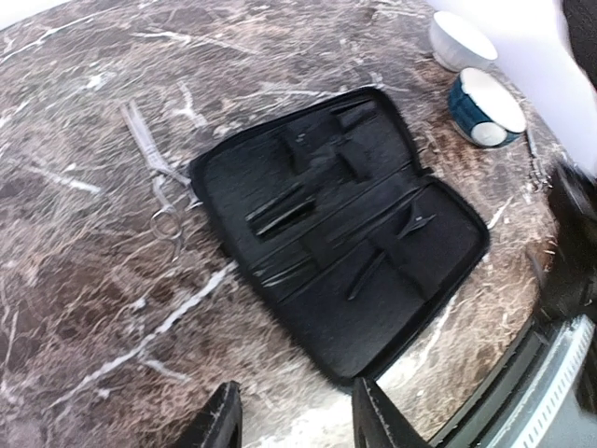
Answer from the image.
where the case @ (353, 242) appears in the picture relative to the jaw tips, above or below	above
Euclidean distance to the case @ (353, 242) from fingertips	6.9 inches
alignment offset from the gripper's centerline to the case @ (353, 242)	1.9 inches to the right, 1.2 inches down
